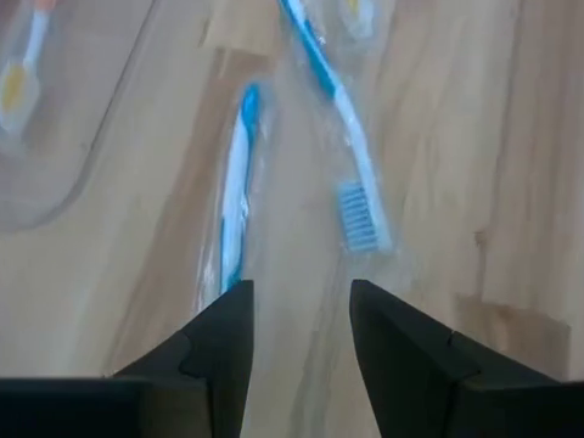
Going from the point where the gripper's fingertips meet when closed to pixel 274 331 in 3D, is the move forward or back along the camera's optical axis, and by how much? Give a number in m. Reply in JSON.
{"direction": "forward", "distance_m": 0.035}

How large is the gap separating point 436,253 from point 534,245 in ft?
0.12

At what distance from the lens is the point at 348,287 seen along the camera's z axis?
0.15 m

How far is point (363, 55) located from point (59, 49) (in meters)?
0.14

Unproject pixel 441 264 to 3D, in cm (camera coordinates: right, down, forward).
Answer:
(5.6, 1.7, 15.0)

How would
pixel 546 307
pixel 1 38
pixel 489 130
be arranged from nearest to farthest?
pixel 546 307 < pixel 489 130 < pixel 1 38

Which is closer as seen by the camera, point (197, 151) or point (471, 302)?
point (471, 302)

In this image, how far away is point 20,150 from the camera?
169mm

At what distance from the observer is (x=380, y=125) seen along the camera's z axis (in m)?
0.17

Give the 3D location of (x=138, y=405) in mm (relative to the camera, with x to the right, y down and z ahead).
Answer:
(-13, 16, 33)

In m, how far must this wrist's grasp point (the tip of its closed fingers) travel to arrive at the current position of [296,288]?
0.04

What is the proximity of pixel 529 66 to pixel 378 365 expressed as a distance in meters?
0.15

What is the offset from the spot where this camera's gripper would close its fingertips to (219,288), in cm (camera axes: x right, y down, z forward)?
(-3.3, 0.7, 4.0)

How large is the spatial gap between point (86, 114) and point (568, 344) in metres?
0.21

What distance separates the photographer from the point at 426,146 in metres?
0.16

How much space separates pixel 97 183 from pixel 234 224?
6.3 cm

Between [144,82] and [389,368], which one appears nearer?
[389,368]

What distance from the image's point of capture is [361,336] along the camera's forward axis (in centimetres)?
9.5

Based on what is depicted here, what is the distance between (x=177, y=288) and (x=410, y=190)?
100mm

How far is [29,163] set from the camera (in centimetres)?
16.7

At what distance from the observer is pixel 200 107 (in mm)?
172

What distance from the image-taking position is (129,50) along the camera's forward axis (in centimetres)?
18.2

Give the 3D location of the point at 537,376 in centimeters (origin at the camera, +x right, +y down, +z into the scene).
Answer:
(3.8, 2.4, 6.2)

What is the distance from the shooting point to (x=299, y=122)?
169mm

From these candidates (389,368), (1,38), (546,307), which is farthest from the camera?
(1,38)

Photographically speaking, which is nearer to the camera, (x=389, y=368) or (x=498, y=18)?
(x=389, y=368)

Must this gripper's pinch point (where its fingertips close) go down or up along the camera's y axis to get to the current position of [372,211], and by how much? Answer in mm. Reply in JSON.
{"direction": "up", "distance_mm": 23}
